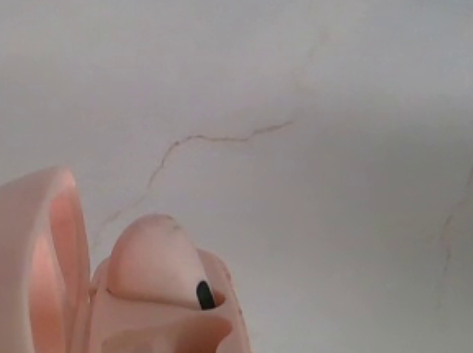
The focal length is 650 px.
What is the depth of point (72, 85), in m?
0.280
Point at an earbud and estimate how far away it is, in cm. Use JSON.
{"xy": [154, 263], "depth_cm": 8.5}
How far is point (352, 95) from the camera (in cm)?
34.9
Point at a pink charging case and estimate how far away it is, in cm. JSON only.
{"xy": [27, 334], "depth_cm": 6.4}
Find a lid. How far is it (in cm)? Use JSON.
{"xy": [5, 268], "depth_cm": 6.6}
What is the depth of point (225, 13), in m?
0.334
